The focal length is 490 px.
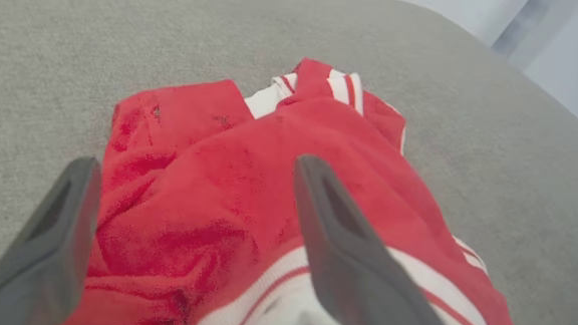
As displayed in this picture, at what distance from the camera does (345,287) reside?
0.081 m

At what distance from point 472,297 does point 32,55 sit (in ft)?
0.769

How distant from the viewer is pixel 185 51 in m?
0.311

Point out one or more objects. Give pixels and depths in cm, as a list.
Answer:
- garment (219, 222): 16.4 cm

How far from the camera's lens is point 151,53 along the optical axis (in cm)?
29.4

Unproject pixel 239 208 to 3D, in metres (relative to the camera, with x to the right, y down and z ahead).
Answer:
(-0.018, 0.016, 0.172)

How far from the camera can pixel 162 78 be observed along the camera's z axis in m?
0.279

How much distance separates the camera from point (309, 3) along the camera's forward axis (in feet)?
1.579

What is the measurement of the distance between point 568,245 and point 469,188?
7.7 centimetres

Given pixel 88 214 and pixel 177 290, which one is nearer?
pixel 88 214

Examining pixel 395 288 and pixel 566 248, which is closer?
pixel 395 288

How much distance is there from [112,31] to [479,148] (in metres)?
0.275

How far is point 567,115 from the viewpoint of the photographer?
53.6 centimetres

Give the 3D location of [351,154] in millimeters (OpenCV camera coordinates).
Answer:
(23, -3, 189)

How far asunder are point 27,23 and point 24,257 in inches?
9.74

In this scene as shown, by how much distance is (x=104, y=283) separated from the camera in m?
0.146

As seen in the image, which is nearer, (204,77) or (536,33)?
(204,77)

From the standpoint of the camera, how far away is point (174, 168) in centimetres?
17.2
